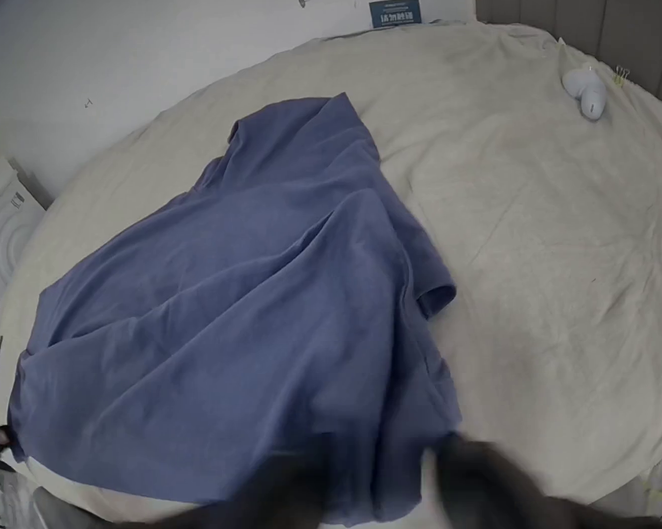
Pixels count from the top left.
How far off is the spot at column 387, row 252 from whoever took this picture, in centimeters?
18.0
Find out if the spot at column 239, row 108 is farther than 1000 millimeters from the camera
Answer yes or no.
No.
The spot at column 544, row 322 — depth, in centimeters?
13.3
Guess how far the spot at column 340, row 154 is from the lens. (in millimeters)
298
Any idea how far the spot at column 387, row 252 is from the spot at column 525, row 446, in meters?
0.141
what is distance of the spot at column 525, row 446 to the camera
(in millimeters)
101
